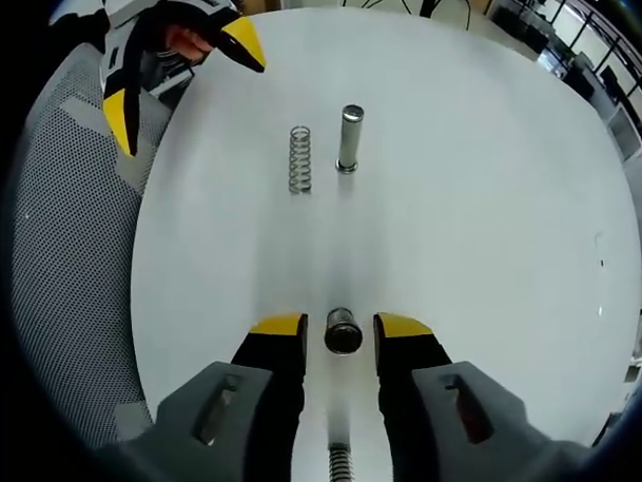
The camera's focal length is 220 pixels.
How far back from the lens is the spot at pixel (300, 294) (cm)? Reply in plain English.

The z-distance from the camera to the spot at pixel (300, 294) is 14.0 centimetres.

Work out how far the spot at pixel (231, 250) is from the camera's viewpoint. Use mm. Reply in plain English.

From the lens, the spot at pixel (231, 250) is about 148 millimetres away.

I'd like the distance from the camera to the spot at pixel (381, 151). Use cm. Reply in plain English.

The estimated depth of the spot at pixel (381, 151) from the camera is 17.0 centimetres.

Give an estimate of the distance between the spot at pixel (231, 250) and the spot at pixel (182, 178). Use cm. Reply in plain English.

As the crow flies, the spot at pixel (231, 250) to the spot at pixel (182, 178) is 8.8 centimetres.

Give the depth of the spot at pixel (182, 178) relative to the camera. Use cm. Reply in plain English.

From the viewpoint of this photo, the spot at pixel (182, 178) is 16.6 centimetres away.

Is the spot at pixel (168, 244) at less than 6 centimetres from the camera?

No

